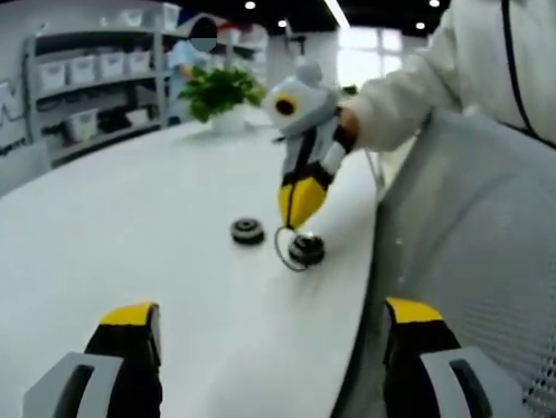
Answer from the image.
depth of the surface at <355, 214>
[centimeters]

35.7

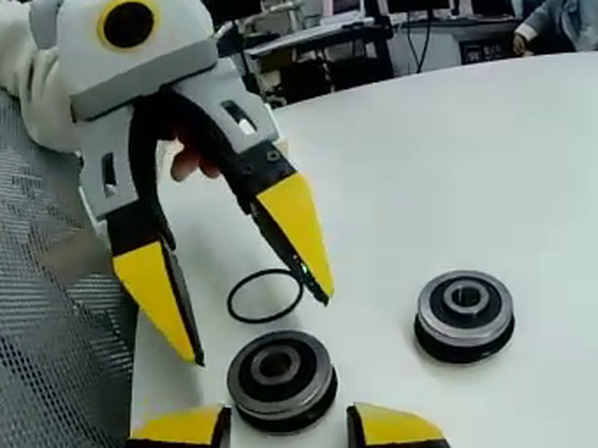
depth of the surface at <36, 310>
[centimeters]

16.8

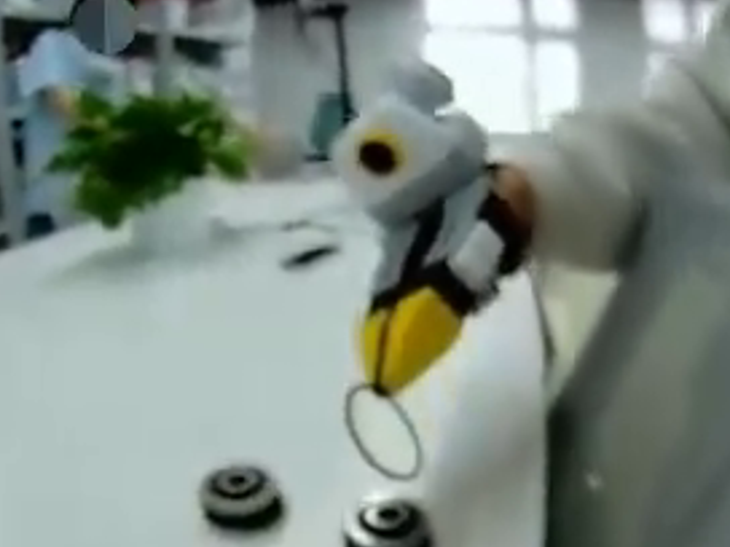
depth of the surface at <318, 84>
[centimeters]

487.9

